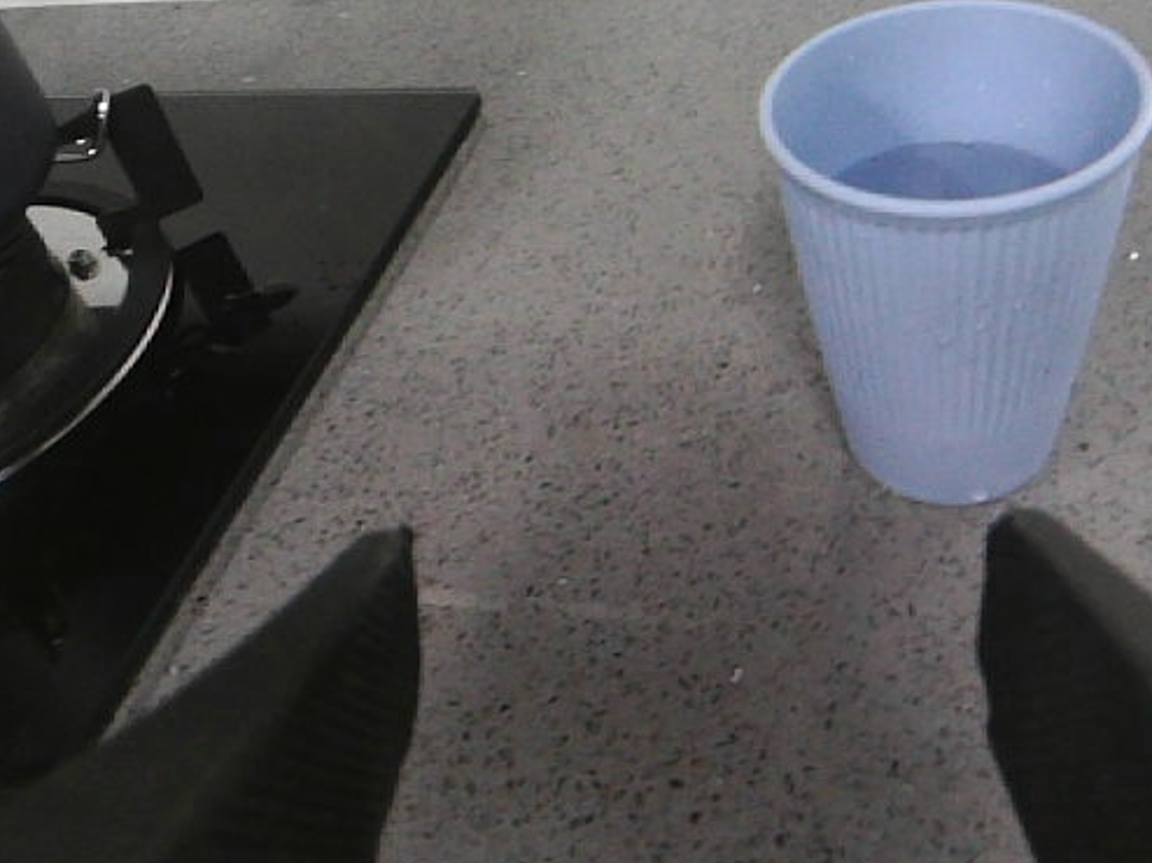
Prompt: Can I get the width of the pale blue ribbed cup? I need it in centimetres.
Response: 7.3 cm.

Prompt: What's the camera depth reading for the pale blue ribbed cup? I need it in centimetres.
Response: 22.1 cm.

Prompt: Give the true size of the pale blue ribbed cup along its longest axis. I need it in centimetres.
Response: 11.7 cm.

